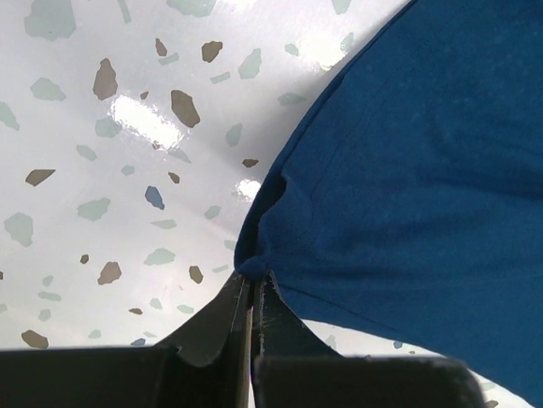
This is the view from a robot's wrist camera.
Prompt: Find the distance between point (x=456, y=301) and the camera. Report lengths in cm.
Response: 26.1

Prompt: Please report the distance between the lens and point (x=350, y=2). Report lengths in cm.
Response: 18.6

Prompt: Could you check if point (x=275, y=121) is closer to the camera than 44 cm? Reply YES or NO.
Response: YES.

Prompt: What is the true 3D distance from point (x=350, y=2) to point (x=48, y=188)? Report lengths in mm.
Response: 197

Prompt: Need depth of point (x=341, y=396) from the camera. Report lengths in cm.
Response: 3.0

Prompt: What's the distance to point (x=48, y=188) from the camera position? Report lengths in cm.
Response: 21.3

